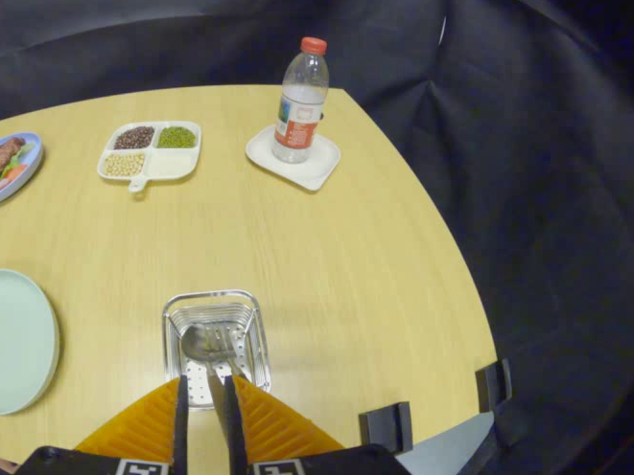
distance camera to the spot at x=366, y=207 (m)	0.494
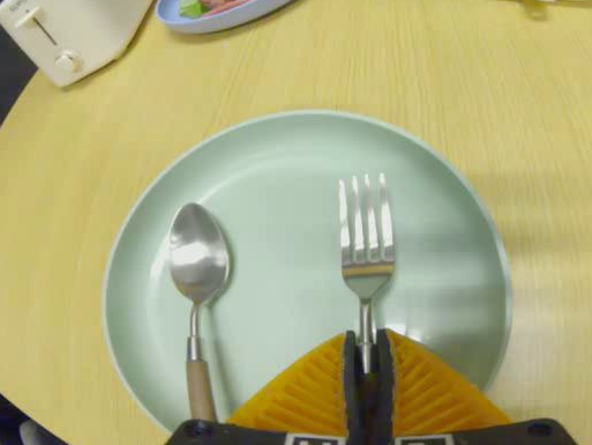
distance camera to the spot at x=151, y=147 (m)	0.282
